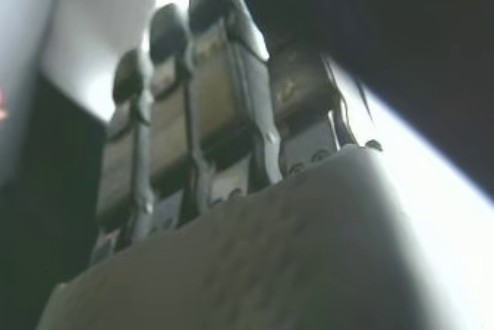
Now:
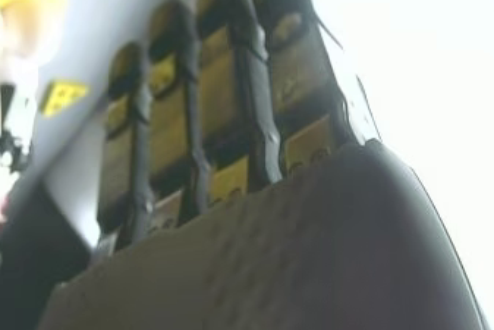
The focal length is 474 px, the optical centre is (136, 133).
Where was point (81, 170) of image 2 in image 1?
[74, 50]
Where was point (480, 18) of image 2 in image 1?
out of view
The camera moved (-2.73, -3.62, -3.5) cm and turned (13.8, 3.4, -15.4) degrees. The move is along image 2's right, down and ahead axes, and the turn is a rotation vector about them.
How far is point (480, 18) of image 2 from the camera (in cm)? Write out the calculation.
Match in image 1: out of view, so can't triangulate
Depth ≈ 28.2 cm
